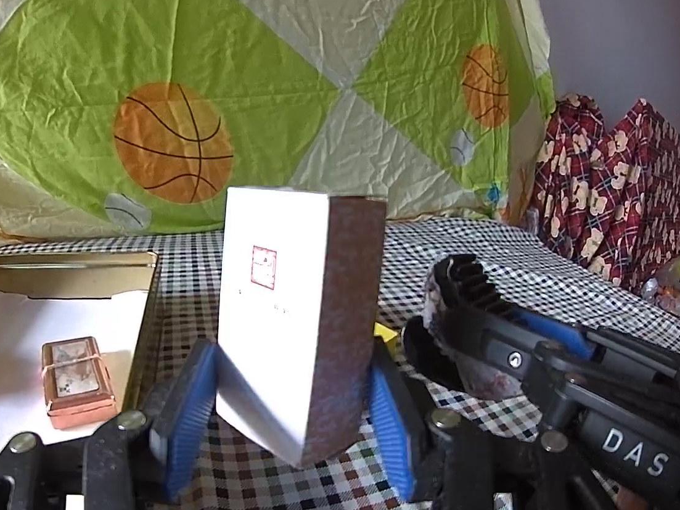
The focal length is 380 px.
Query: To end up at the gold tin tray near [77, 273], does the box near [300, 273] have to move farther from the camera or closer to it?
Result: farther
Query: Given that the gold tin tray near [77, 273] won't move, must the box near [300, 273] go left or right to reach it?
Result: left
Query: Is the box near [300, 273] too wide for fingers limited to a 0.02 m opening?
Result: yes
